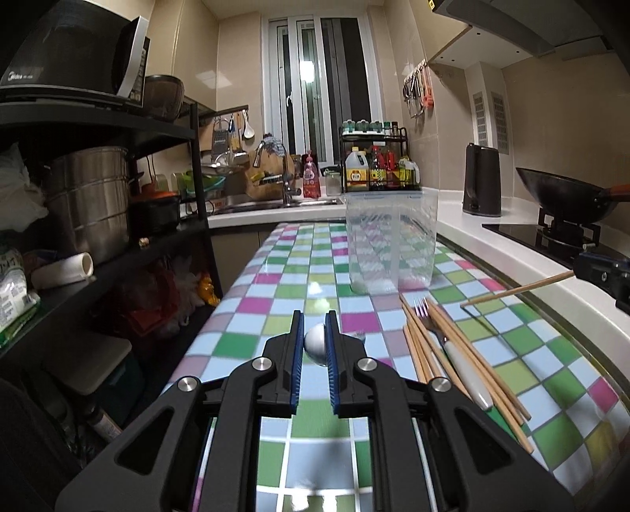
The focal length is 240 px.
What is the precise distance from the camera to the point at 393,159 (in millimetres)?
1259

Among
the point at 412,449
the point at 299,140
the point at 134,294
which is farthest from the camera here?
the point at 299,140

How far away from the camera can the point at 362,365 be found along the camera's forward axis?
2.93 inches

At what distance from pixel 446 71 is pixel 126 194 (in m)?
1.392

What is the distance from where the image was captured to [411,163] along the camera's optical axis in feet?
3.702

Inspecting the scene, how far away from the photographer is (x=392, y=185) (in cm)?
128.0

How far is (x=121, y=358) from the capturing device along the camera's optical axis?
0.420 m

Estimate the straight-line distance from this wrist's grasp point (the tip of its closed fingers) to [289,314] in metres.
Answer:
0.209

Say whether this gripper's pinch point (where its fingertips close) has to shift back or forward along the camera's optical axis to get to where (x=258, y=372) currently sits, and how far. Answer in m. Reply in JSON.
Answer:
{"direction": "back", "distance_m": 0.057}

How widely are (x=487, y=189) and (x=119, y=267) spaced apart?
109.3 cm

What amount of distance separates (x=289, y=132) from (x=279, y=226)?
921mm

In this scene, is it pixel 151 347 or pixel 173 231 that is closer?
pixel 151 347

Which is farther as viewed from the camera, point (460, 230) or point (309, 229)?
point (309, 229)

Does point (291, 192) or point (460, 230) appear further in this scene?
point (291, 192)

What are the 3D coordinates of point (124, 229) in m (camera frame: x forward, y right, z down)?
(0.525, -0.540, -0.076)

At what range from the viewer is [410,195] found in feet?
1.094

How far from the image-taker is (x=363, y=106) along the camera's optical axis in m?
1.352

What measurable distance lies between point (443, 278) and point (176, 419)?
17.16 inches

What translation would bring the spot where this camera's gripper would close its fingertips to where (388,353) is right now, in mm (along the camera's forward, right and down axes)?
(110, 80, 71)

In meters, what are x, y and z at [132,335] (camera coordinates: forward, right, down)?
(0.521, -0.527, 0.226)

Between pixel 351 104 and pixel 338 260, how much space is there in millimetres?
1317

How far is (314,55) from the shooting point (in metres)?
1.244

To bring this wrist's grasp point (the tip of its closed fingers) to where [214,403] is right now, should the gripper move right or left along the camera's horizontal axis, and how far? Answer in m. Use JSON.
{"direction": "left", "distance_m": 0.031}

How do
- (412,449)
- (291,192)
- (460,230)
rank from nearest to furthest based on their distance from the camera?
(412,449) → (460,230) → (291,192)

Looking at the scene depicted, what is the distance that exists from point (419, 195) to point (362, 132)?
41.91 inches

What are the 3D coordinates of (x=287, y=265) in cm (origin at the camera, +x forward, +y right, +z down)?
(50.6, -5.9, 1.9)

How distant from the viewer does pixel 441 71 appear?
78.3 cm
